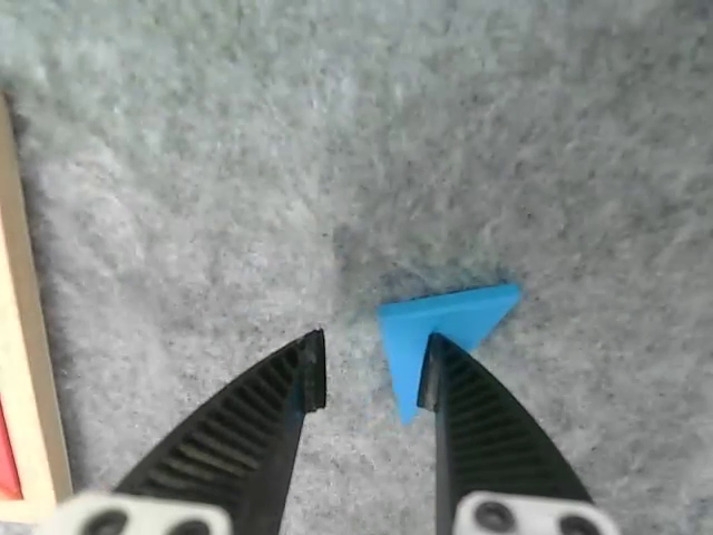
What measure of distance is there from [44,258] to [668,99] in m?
0.147

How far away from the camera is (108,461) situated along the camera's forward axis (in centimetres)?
15.1

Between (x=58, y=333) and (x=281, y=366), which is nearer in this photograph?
(x=281, y=366)

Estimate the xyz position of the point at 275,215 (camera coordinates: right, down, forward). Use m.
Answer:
(-0.018, -0.011, 0.119)

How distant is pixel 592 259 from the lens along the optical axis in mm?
119

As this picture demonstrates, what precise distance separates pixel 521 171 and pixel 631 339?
5.2 centimetres

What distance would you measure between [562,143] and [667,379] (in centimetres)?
6.9

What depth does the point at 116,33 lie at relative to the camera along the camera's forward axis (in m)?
0.106

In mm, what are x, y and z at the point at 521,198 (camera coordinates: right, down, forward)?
(39, -14, 115)

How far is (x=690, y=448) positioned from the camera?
137mm

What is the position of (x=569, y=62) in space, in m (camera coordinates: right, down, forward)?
(0.045, -0.041, 0.104)

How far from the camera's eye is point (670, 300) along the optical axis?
12.2cm

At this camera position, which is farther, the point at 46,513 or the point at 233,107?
the point at 46,513

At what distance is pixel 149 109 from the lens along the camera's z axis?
4.38 inches

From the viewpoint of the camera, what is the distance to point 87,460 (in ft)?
0.496

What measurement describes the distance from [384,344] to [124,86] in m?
0.084

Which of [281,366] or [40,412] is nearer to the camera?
[281,366]

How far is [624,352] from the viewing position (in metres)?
0.127

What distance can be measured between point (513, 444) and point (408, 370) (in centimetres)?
4.5

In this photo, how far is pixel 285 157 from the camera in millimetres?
114

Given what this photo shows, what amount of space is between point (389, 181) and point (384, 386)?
0.057m
